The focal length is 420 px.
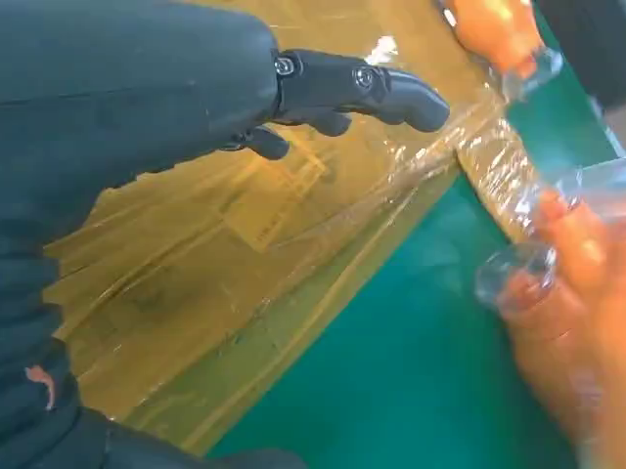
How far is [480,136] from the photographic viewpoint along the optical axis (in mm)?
383

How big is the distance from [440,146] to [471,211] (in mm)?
62

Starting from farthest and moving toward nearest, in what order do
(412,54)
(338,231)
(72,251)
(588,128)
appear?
1. (588,128)
2. (412,54)
3. (338,231)
4. (72,251)

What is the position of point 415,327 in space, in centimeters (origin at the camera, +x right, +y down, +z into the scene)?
(6.7, 6.1, 26.6)

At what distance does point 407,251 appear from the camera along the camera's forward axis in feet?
0.939

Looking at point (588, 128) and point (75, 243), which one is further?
point (588, 128)

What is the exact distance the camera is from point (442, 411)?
0.255 meters

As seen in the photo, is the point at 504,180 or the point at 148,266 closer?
the point at 148,266

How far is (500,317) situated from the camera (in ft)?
1.055

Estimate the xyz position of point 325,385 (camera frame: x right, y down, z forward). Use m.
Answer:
(0.007, 0.078, 0.216)

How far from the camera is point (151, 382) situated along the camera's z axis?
174 mm

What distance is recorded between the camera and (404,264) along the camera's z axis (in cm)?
28.0

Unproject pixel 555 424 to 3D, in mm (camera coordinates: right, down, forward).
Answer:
(194, 153, 315)

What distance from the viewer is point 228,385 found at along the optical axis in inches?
7.49

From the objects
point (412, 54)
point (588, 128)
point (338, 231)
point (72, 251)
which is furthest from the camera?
point (588, 128)

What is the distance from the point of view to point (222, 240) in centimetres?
20.9

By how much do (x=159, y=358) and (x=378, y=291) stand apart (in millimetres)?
132

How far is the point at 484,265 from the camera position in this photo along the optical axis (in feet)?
1.002

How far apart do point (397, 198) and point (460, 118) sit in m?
0.133

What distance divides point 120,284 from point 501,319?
27.4cm

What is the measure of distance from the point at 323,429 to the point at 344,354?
4.0cm

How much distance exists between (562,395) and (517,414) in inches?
1.42
